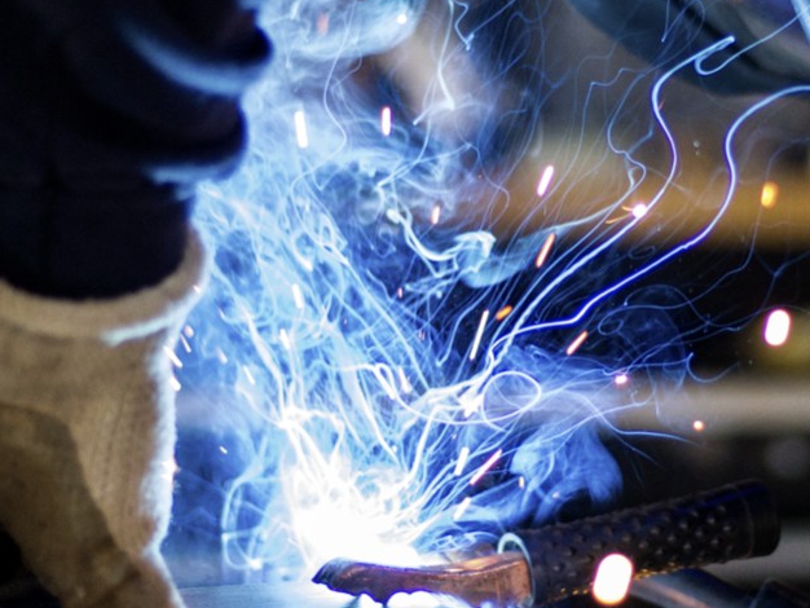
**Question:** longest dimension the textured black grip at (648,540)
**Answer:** Around 107 mm long.

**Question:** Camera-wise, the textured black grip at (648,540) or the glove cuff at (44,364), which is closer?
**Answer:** The glove cuff sits closer.

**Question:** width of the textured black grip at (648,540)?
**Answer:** Best guess: 25 mm.

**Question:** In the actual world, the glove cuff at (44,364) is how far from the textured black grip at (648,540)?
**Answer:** Straight line: 253 mm.

